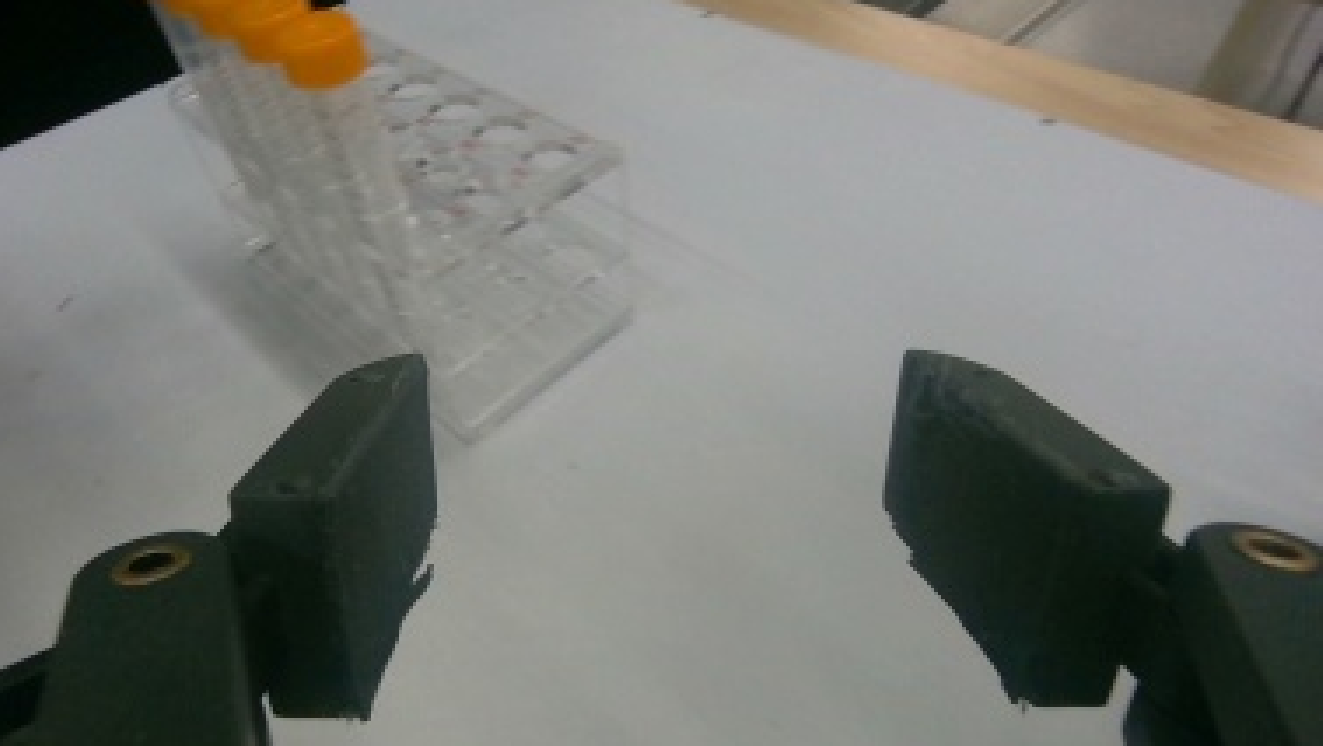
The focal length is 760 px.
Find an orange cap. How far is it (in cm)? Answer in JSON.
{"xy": [323, 50], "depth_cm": 19.1}
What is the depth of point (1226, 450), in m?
0.232
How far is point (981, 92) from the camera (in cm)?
40.4
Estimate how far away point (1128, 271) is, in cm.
28.3
